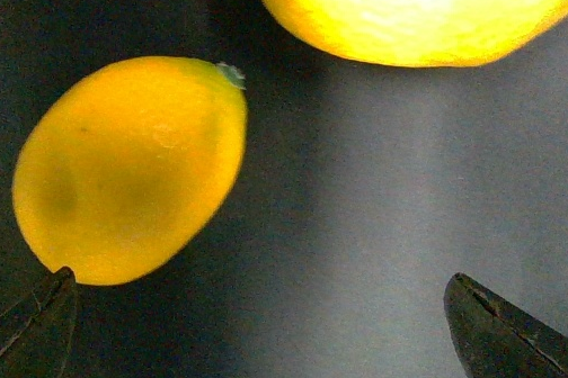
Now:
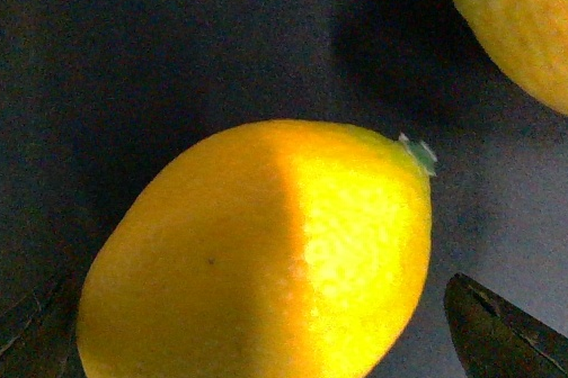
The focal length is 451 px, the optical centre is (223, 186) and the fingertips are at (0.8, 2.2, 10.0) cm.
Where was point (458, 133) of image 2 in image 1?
[273, 69]
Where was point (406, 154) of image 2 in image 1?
[220, 73]
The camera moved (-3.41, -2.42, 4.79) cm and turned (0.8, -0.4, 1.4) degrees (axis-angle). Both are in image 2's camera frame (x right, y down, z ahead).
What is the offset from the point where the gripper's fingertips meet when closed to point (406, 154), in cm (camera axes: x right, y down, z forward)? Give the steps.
Match in image 1: (220, 73)
Lens distortion: small
Without the rotation = (220, 73) rotated by (-0.8, 0.4, -1.4) degrees = (220, 80)
Disparity in x = 220 - 406 = -186 px
Pixels from centre = 220 - 223 = -3 px
Depth = (focal length · move right - pixels from centre · move ahead) / disparity = (451 · (-3.41) - (-3) · 4.79) / (-186) = (-1537.91 - (-14.37)) / (-186) = -1523.54 / (-186) = 8.2 cm
Right of the camera = (x - centre x) · depth / focal length = (406 - 223) · 8.2 / 451 = 3.3 cm
Down from the camera = (y - centre y) · depth / focal length = (154 - 186) · 8.2 / 451 = -0.6 cm
From the fingertips = (right, down, depth) - fingertips = (3.3, -0.6, 8.2) - (0.8, 2.2, 10.0) = (2.5, -2.8, -1.8) cm
Between the fingers? no
